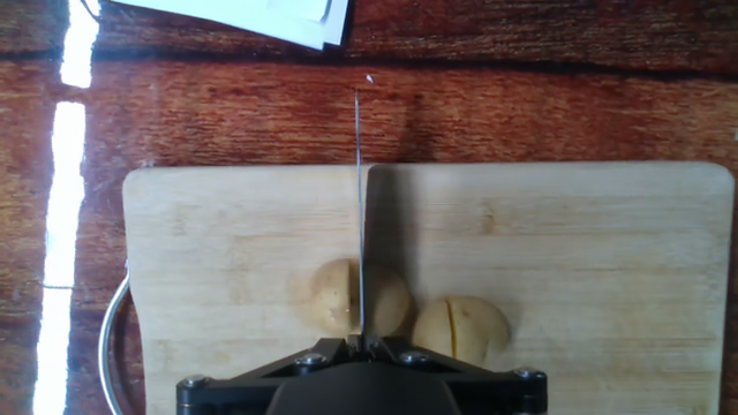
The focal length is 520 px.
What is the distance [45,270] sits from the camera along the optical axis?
31.7 cm

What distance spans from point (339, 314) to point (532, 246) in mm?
113

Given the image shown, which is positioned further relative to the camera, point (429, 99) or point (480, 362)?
point (429, 99)

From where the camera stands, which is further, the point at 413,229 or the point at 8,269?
the point at 8,269

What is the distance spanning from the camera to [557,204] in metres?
0.285

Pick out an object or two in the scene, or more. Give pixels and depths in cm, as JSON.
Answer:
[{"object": "bamboo cutting board", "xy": [575, 254], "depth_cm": 28.8}, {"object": "knife blade", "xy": [361, 208], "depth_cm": 28.2}]

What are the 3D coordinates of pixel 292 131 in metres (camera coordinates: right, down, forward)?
(-0.047, -0.041, 0.303)

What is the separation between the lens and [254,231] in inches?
11.52

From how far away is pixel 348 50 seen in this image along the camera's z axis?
0.296 m

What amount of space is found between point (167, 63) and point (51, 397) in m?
0.220

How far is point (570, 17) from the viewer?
0.954 feet

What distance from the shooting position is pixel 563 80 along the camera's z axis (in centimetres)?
29.5

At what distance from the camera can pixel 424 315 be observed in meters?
0.288

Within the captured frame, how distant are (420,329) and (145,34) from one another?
0.227m

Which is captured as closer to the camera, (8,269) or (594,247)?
(594,247)

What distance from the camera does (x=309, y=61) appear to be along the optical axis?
0.298m

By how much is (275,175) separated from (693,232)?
23.1cm

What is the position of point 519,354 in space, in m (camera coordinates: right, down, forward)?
(0.083, 0.086, 0.296)
